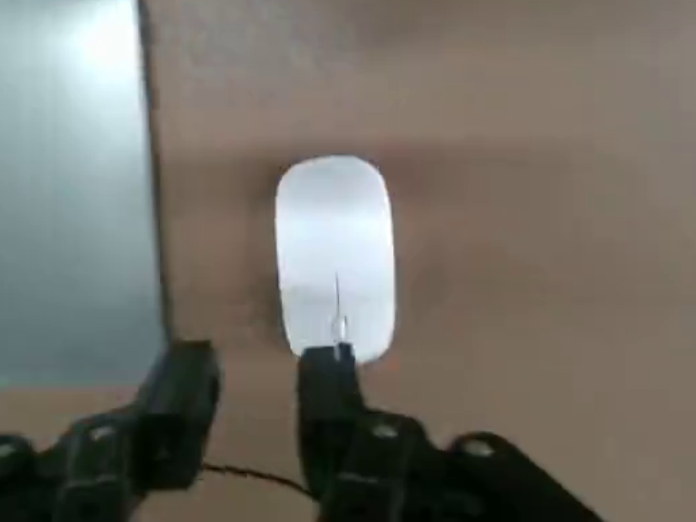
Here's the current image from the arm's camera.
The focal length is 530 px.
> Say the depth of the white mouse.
26 centimetres, roughly.
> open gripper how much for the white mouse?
Somewhere near 6 centimetres.
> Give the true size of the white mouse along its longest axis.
Maybe 9 centimetres.
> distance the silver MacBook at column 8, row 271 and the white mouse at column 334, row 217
It's about 17 centimetres.
